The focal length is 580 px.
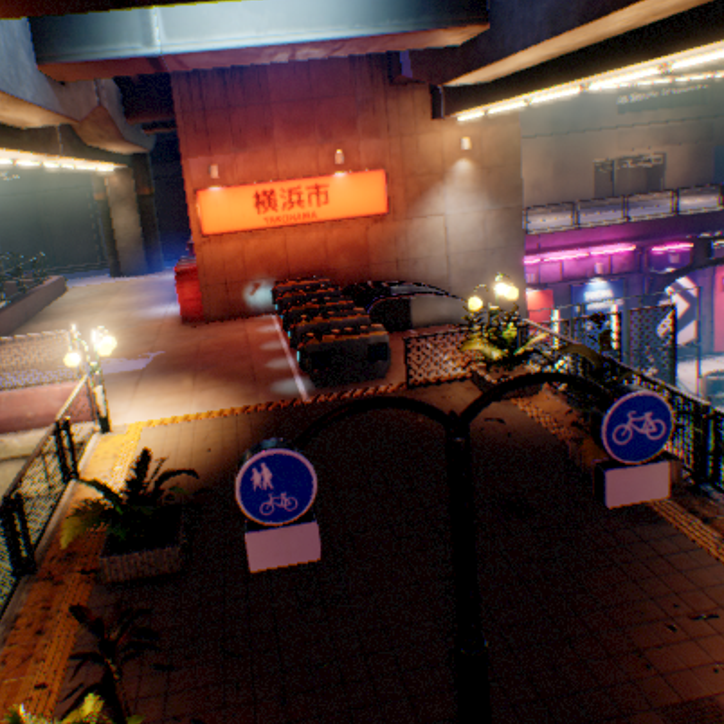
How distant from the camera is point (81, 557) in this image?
26.7ft

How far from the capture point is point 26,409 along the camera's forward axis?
12.1 m

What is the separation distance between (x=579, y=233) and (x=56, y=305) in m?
24.6

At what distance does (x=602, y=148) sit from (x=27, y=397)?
49.1m

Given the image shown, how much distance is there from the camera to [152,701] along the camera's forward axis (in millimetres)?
6071

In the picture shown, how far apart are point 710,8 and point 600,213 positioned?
3276 centimetres

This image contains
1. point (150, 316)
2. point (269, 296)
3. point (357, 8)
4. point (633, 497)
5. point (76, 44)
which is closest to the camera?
point (633, 497)

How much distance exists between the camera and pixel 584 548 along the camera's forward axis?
8.02 m

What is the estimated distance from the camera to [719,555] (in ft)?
25.6

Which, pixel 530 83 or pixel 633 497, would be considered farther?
pixel 530 83

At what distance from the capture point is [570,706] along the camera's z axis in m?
6.00

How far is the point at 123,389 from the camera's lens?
14.3m

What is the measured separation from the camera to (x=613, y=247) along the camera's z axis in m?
27.8

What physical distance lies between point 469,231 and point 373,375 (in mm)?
10035

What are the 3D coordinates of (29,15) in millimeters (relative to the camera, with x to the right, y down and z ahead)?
(-4827, -5043, 7230)

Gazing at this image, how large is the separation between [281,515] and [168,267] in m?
34.0

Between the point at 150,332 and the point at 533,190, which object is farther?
the point at 533,190

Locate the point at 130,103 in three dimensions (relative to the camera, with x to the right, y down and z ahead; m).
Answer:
(-9.02, -10.10, 20.36)

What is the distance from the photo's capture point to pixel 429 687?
244 inches

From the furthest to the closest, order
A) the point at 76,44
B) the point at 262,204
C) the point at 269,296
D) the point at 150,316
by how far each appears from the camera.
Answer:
1. the point at 150,316
2. the point at 269,296
3. the point at 262,204
4. the point at 76,44

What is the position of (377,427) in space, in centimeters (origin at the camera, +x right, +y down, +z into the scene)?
(23, 117, 1150)

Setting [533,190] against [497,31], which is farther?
[533,190]

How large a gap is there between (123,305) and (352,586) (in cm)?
2042
